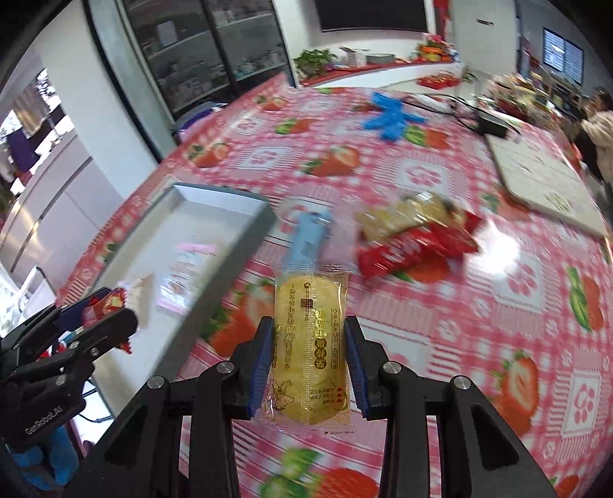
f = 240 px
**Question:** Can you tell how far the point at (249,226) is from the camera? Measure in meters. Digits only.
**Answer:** 0.226

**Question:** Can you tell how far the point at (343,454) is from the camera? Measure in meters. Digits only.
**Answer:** 0.131

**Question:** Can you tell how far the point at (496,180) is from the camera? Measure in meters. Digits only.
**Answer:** 0.244

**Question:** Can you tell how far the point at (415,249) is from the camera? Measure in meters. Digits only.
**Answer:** 0.194

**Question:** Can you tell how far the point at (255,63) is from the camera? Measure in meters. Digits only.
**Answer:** 1.179

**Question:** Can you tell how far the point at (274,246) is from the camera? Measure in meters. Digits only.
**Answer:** 0.249

